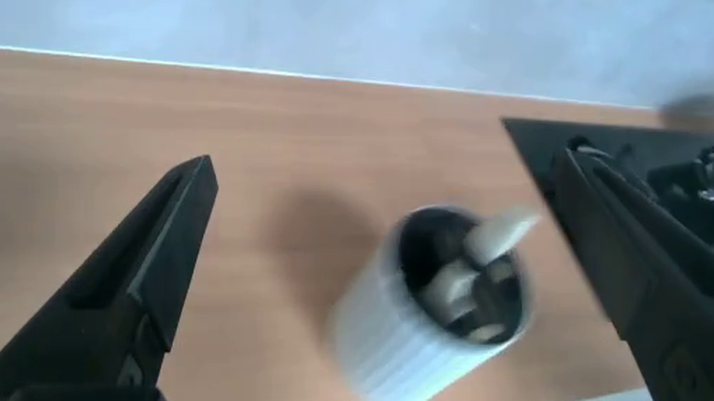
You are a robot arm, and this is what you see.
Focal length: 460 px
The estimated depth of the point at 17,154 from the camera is 540 mm.
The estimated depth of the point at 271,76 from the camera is 772 mm.
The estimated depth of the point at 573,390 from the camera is 632 mm.
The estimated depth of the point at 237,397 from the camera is 474 mm.
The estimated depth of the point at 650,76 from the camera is 1083 mm.
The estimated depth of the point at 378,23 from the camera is 775 mm.
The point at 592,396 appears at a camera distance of 640 mm.
